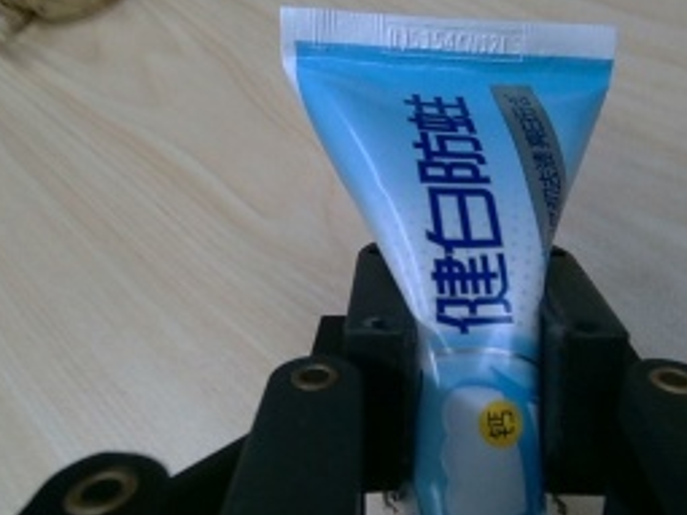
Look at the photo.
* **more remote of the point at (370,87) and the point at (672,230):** the point at (672,230)
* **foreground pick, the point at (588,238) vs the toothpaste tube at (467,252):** the toothpaste tube at (467,252)
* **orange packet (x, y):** not found
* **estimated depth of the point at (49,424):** 18.4 centimeters
